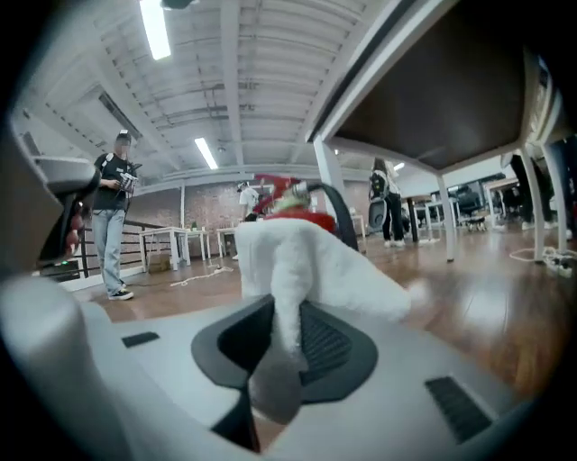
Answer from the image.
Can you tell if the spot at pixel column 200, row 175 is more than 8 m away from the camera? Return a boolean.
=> false
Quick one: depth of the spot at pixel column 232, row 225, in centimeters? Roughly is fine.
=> roughly 390 cm
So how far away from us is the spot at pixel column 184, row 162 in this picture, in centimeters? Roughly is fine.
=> roughly 326 cm
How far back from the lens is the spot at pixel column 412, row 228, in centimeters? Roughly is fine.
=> roughly 174 cm
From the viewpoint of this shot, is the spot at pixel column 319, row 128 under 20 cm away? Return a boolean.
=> false
